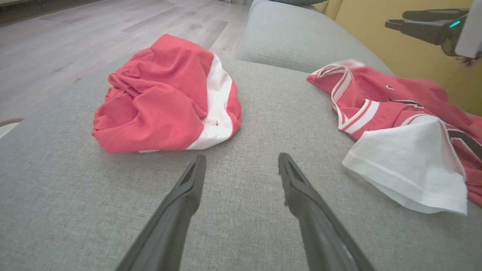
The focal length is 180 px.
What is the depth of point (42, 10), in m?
1.510
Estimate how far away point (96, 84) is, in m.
0.269
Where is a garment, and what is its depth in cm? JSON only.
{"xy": [170, 109], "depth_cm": 16.9}
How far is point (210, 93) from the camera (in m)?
0.237
